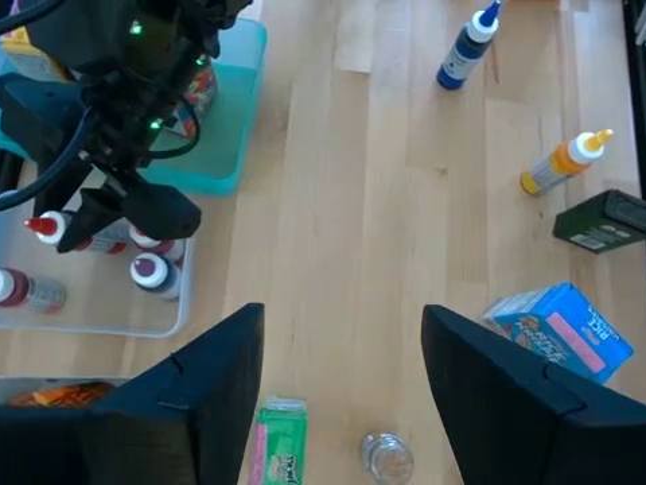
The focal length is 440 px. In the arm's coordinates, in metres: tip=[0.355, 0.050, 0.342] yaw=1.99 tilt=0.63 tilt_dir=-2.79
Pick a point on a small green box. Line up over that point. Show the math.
Small green box: at (613, 221)
Where the gripper would land: (295, 362)
Gap right in the image ≈ 0.301 m
Gap up in the image ≈ 0.128 m
Image right, in the arm's axes = (cos(yaw), sin(yaw)) = (cos(1.99), sin(1.99)) = (-0.407, 0.913)
Image up, in the arm's axes = (-sin(yaw), cos(yaw)) = (-0.913, -0.407)
Move = gap right × image right + gap up × image up = 0.301 × (-0.407, 0.913) + 0.128 × (-0.913, -0.407) = (-0.239, 0.223) m
Goal = tip + move = (0.355, 0.050) + (-0.239, 0.223) = (0.116, 0.273) m
Distance to move = √((-0.239)² + 0.223²) = 0.327 m
Already lined up (within 0.02 m)? 0.327 ≥ 0.02, so no
